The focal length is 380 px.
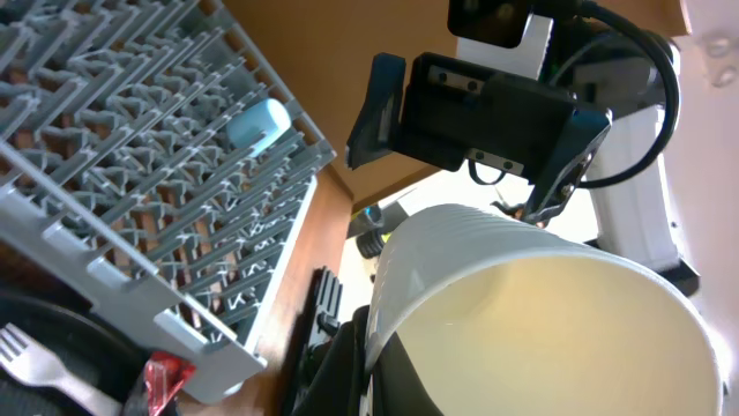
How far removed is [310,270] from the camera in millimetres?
681

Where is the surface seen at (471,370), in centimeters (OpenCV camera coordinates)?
(3.8, 6.0, 14.0)

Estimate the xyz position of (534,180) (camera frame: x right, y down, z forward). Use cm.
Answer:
(10.9, -1.9, 25.0)

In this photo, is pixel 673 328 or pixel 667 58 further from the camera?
pixel 667 58

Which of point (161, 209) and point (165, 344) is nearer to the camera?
point (165, 344)

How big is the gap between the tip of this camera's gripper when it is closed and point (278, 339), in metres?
0.49

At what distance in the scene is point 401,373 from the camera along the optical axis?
6.6 centimetres

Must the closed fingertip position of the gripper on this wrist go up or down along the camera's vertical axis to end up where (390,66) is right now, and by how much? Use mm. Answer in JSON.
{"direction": "up", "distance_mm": 118}

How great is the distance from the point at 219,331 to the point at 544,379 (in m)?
0.29

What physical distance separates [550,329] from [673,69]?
230 millimetres

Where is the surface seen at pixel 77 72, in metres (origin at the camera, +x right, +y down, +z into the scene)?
(-0.345, -0.161, 0.437)

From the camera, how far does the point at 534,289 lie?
13.7 cm

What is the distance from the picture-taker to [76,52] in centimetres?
44.3

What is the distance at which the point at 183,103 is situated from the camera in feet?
1.82

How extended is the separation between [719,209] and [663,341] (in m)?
2.89

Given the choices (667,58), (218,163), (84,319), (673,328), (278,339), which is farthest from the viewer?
(218,163)

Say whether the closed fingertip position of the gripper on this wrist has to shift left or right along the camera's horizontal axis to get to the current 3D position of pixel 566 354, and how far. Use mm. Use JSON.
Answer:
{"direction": "right", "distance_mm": 70}

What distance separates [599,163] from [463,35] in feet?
0.60

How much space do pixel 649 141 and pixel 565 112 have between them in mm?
142

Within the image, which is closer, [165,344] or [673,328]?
[673,328]

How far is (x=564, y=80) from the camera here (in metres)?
0.27

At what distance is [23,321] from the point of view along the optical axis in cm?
29.6

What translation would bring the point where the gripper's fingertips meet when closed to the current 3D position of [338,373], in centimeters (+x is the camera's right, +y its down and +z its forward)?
(-0.5, -0.4, -2.8)

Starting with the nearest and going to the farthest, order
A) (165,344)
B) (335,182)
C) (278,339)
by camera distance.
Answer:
(165,344) < (278,339) < (335,182)

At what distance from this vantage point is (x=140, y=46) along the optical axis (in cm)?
53.8

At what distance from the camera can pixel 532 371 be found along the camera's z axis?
13.5 cm

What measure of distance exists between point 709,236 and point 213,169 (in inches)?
114.03
